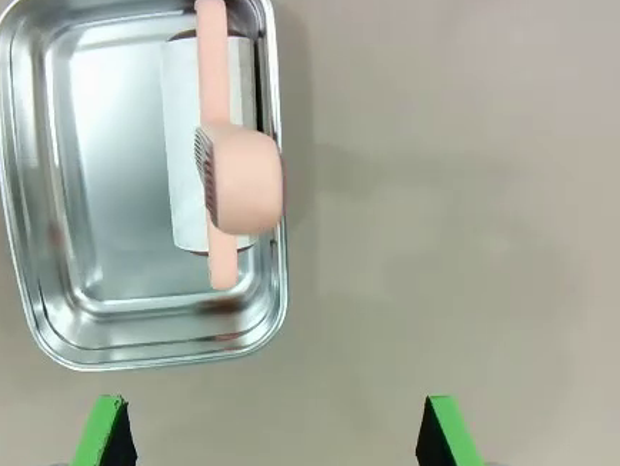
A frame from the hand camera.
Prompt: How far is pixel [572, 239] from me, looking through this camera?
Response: 33.6 centimeters

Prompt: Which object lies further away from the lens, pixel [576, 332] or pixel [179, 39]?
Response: Pixel [576, 332]

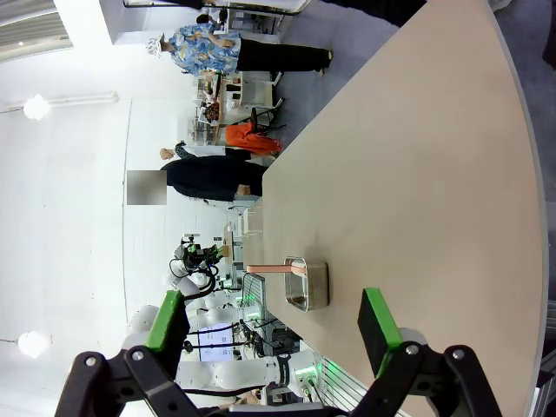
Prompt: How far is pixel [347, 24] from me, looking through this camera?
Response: 217.4 centimeters

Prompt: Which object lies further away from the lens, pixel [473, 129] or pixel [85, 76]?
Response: Pixel [85, 76]

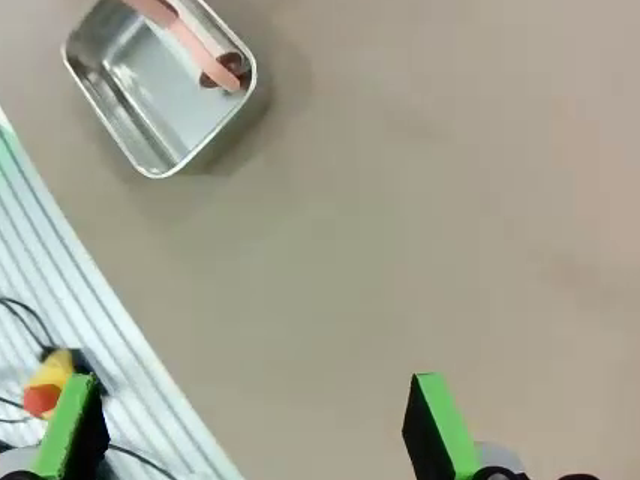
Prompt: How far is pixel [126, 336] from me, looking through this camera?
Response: 64.6 centimeters

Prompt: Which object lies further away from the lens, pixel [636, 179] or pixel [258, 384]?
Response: Pixel [258, 384]

